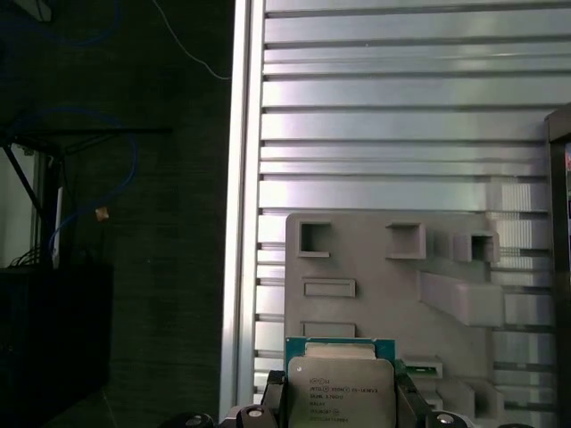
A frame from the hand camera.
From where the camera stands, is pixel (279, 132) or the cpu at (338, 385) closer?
It looks like the cpu at (338, 385) is nearer.

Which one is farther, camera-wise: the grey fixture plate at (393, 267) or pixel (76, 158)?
Pixel (76, 158) is the farther one.

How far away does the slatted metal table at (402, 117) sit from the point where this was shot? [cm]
Somewhere near 39.8 centimeters.

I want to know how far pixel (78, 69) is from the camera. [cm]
Looks like 135.9 centimeters.

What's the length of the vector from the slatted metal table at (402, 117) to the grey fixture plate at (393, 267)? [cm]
It's about 17.0 centimeters.

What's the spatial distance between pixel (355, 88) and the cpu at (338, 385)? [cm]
Roughly 35.5 centimeters.

